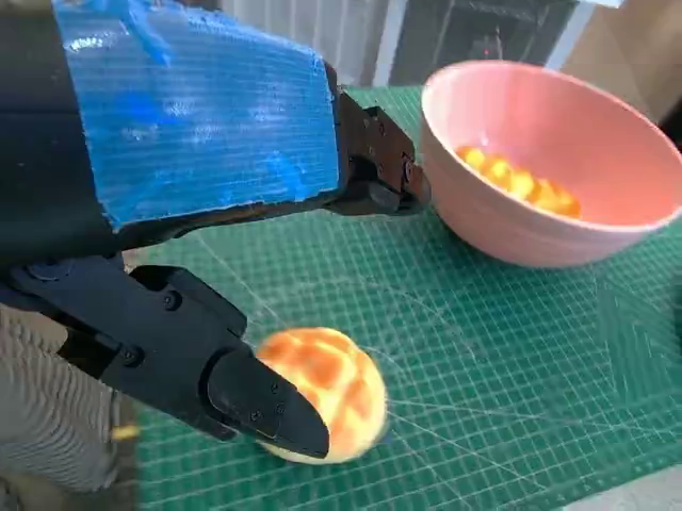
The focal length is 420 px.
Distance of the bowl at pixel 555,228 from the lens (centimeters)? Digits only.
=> 25.4
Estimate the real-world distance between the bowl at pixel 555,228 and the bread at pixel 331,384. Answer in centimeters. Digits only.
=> 16.6
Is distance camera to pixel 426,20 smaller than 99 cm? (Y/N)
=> N
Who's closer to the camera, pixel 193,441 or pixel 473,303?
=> pixel 193,441
